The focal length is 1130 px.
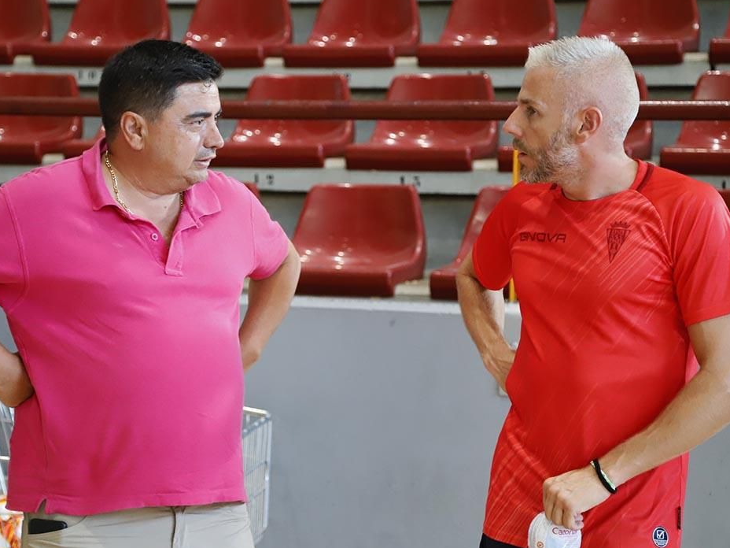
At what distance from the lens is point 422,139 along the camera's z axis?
16.6 feet

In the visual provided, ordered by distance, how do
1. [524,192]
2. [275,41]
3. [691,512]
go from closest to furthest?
[524,192] → [691,512] → [275,41]

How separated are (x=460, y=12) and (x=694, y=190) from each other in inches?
161

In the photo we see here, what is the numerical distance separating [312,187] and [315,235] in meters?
0.17

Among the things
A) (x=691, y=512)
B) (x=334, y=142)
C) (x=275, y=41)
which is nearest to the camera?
(x=691, y=512)

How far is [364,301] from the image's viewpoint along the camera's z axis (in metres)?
3.30

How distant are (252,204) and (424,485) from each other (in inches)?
54.4

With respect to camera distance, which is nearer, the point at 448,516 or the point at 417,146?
the point at 448,516

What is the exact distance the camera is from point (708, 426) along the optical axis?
1.68 m

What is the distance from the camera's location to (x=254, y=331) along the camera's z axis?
2201mm

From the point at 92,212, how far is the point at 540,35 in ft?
13.1

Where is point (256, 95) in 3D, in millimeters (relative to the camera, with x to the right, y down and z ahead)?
(-505, -826, 5235)

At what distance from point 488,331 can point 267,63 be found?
383 cm

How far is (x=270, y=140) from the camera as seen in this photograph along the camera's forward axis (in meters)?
5.26

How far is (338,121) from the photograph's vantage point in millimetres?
5381

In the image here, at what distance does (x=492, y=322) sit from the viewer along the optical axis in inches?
85.6

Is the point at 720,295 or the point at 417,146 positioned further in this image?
the point at 417,146

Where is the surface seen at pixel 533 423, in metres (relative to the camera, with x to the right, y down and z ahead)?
(0.28, 0.25, 1.86)

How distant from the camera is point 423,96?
508cm

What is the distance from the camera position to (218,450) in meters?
1.87

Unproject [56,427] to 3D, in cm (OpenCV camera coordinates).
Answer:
(-49, 25, 180)

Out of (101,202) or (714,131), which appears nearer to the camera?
(101,202)

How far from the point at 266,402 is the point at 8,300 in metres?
1.54
